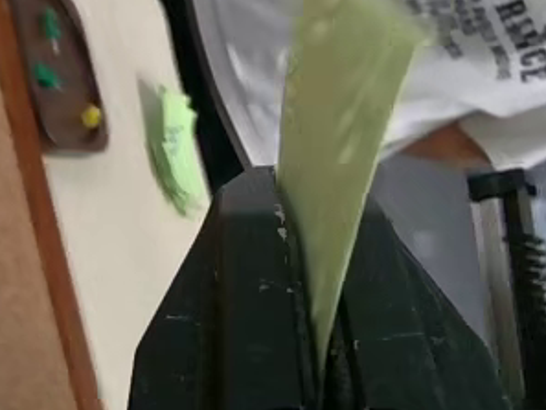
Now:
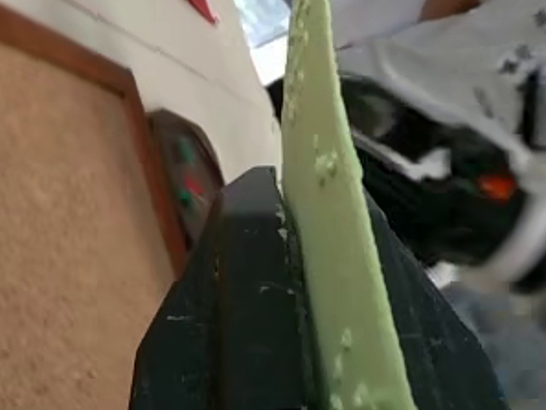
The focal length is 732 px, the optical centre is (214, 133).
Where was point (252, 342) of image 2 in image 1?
on the gripper
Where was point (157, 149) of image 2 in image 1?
[10, 14]
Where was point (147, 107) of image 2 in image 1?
out of view
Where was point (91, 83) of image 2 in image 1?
out of view
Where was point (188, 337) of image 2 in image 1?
on the gripper
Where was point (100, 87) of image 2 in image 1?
out of view
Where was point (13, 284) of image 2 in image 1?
out of view
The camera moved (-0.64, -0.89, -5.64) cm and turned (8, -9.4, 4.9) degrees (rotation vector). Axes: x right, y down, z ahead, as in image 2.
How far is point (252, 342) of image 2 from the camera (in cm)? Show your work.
In image 1: it moves with the camera, so can't triangulate
Estimated depth: about 6.2 cm
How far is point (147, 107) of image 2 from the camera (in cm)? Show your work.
In image 1: out of view, so can't triangulate
Estimated depth: about 39.3 cm
